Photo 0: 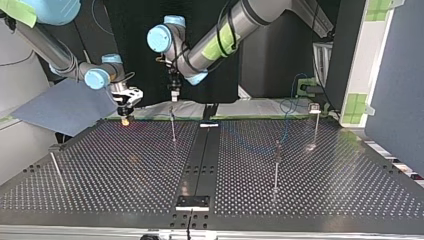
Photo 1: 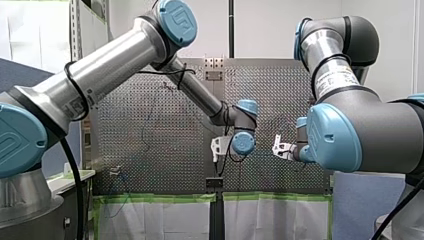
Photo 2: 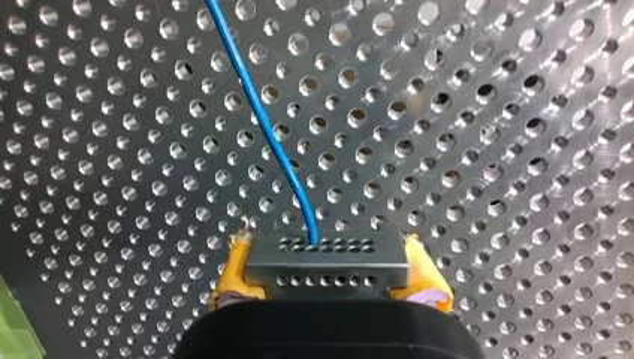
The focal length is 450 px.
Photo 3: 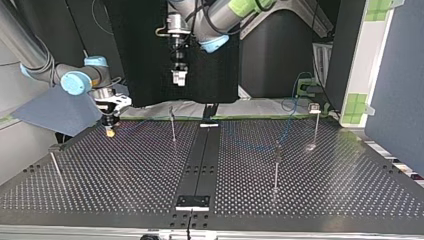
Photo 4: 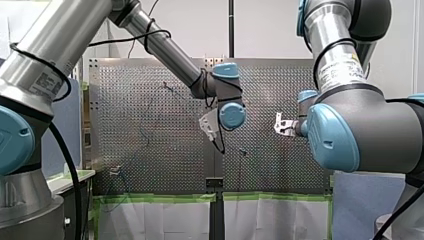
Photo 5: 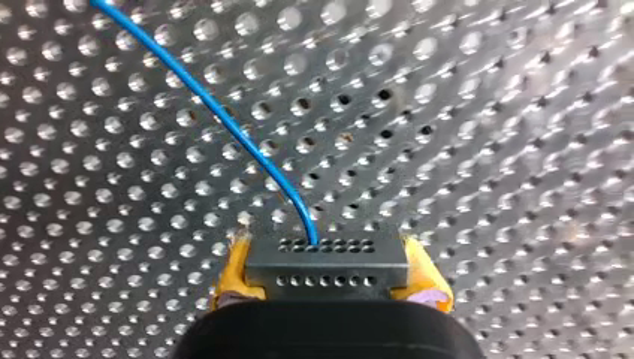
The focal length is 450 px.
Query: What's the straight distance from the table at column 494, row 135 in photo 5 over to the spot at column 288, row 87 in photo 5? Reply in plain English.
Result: I'd say 10.3 cm.
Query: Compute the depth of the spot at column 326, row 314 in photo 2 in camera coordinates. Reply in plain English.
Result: That's 8.2 cm.
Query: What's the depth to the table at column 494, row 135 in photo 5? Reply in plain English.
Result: Depth: 21.9 cm.
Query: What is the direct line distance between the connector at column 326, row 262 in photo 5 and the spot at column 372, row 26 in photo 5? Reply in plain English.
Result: About 13.0 cm, straight-line.
